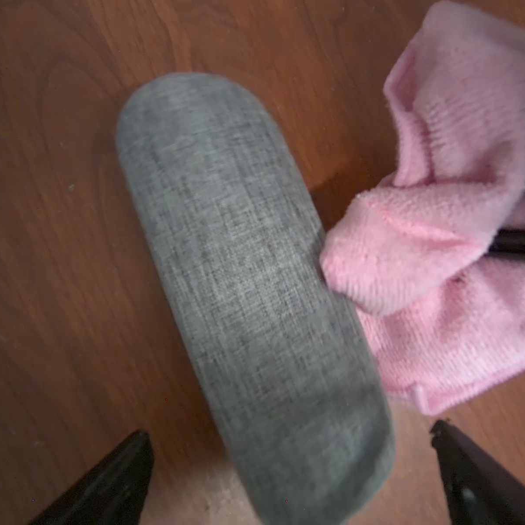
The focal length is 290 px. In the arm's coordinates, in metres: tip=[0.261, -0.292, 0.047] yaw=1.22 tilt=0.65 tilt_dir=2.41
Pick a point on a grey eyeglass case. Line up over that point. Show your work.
Grey eyeglass case: pixel (246, 272)
Where the gripper would land: (298, 434)
Offset right in the picture ≈ -0.018 m
Offset up in the picture ≈ 0.049 m
Picture right, in the arm's axes = (cos(yaw), sin(yaw)) = (cos(1.22), sin(1.22)) = (0.344, 0.939)
Picture up, in the arm's axes = (-sin(yaw), cos(yaw)) = (-0.939, 0.344)
Move = offset right * picture right + offset up * picture up = -0.018 * (0.344, 0.939) + 0.049 * (-0.939, 0.344) = (-0.052, 0.000) m
Goal = tip + move = (0.261, -0.292) + (-0.052, 0.000) = (0.209, -0.292) m
Distance to move = sqrt((-0.052)^2 + 0.000^2) = 0.052 m
Lined up before moving (within 0.02 m)? 0.052 >= 0.02, so no
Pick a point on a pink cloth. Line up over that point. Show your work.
Pink cloth: pixel (451, 281)
Where the gripper would land: (298, 434)
Offset right in the picture ≈ 0.054 m
Offset up in the picture ≈ 0.047 m
Picture right, in the arm's axes = (cos(yaw), sin(yaw)) = (cos(1.22), sin(1.22)) = (0.344, 0.939)
Picture up, in the arm's axes = (-sin(yaw), cos(yaw)) = (-0.939, 0.344)
Move = offset right * picture right + offset up * picture up = 0.054 * (0.344, 0.939) + 0.047 * (-0.939, 0.344) = (-0.026, 0.067) m
Goal = tip + move = (0.261, -0.292) + (-0.026, 0.067) = (0.235, -0.225) m
Distance to move = sqrt((-0.026)^2 + 0.067^2) = 0.072 m
Lined up before moving (within 0.02 m)? 0.072 >= 0.02, so no
